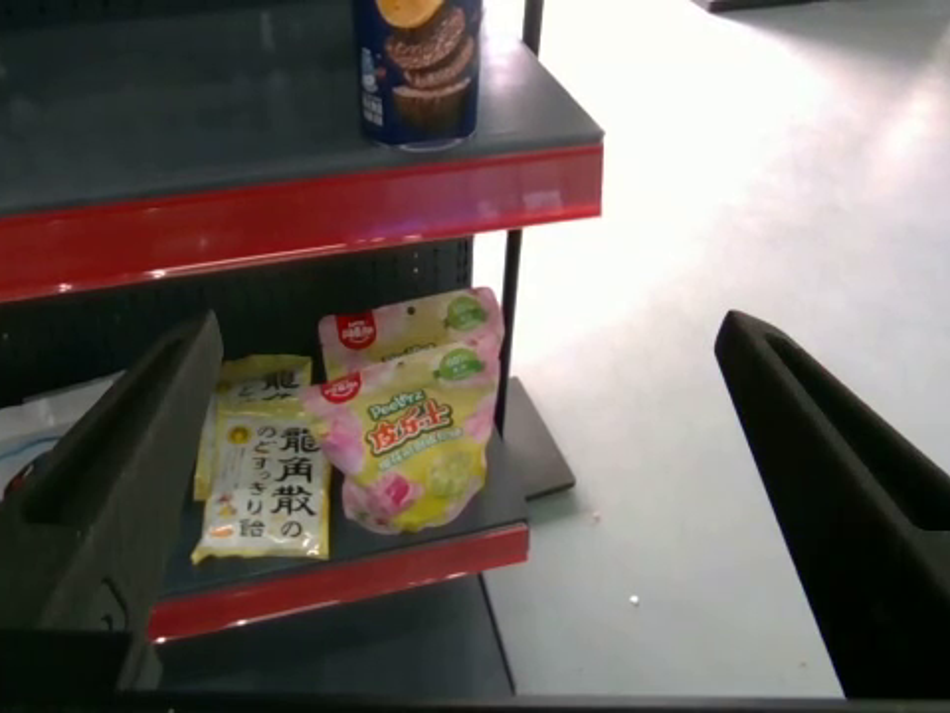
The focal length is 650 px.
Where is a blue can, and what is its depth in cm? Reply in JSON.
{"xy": [418, 72], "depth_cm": 32.8}
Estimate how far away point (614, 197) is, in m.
2.092
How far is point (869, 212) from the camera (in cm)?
206.0
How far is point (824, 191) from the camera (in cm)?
213.9
